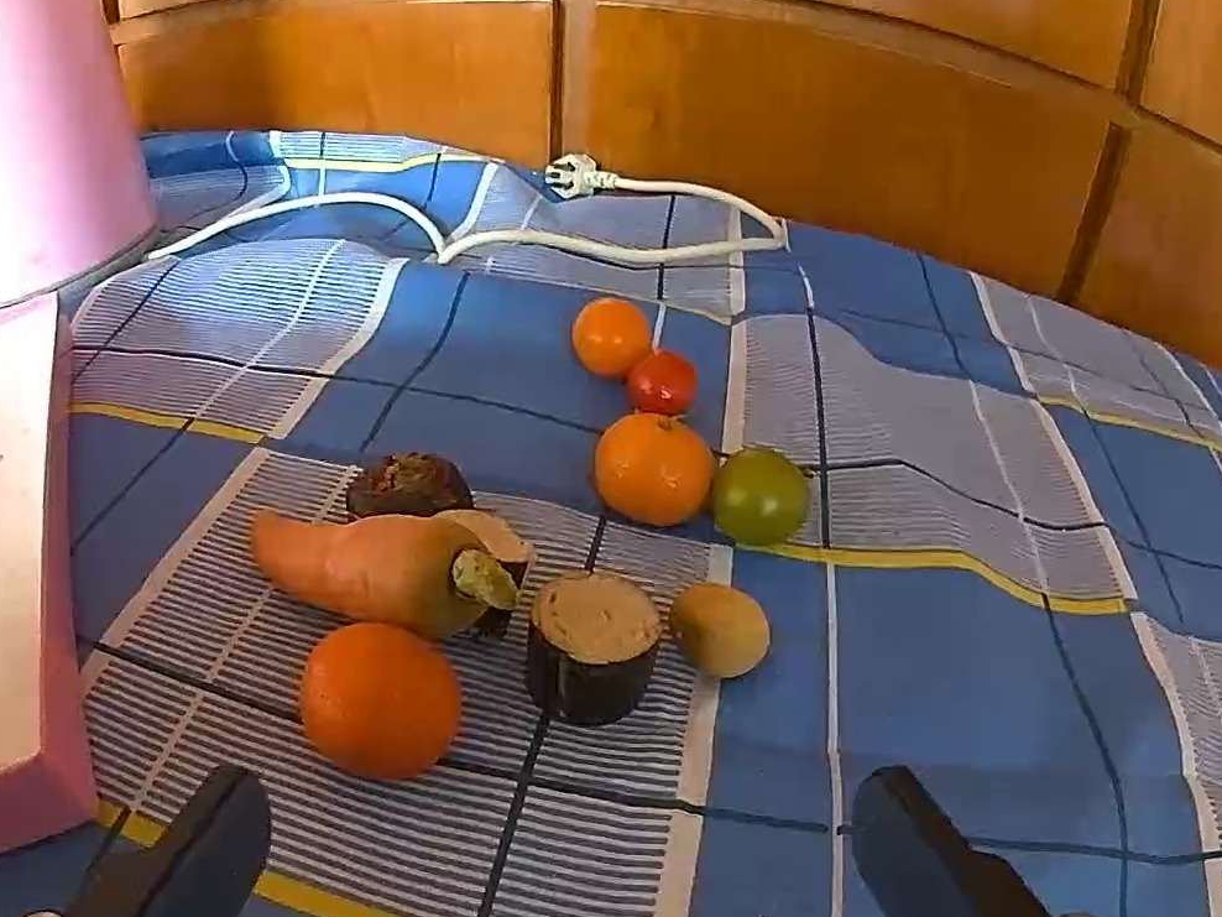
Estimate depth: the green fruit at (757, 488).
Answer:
24.1 centimetres
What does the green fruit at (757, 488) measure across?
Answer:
3.2 centimetres
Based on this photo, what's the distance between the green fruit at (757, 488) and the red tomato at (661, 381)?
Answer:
7.6 centimetres
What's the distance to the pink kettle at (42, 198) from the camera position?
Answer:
32.6 centimetres
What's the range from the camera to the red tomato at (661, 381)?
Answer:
29.6 centimetres
